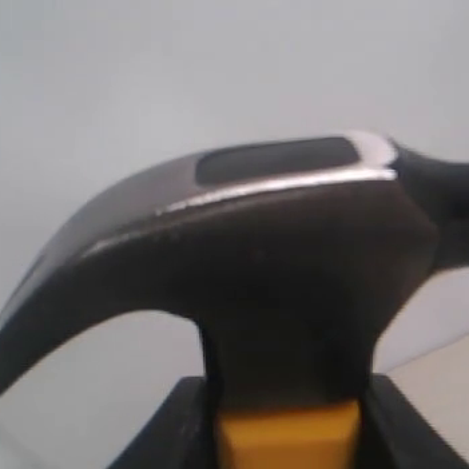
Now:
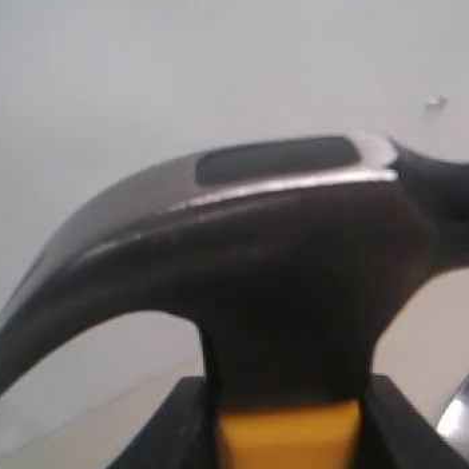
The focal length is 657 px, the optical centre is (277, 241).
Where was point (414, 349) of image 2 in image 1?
[467, 432]
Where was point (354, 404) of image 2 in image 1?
on the gripper
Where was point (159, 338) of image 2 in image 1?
hidden
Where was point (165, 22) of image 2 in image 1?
[227, 117]
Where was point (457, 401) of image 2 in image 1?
out of view
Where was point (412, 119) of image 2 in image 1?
hidden
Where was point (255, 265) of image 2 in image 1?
moved
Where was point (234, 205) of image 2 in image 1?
moved
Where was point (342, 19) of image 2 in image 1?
[391, 113]
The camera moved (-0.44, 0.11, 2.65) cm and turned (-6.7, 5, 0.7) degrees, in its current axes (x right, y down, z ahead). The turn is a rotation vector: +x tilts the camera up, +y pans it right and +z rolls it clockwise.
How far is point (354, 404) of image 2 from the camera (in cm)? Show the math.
Match in image 1: it moves with the camera, so can't triangulate
Estimated depth ≈ 10.2 cm
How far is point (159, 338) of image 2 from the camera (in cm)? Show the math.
Match in image 1: hidden, so can't triangulate
Estimated depth ≈ 88.9 cm
